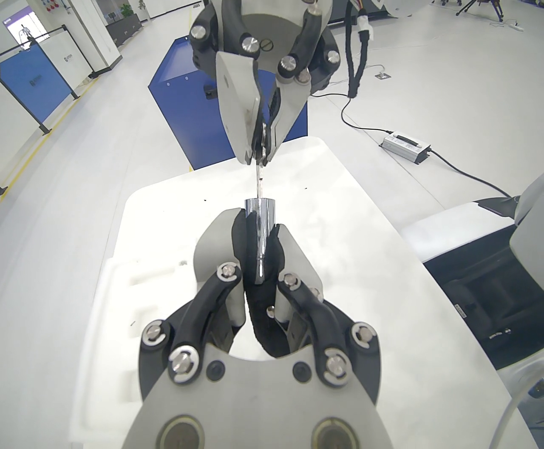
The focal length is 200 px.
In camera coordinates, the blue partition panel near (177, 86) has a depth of 19.7 inches.
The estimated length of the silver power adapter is 11.4 inches.
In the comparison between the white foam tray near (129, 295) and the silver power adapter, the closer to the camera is the white foam tray.
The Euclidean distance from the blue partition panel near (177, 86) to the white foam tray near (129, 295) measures 19.8 inches.
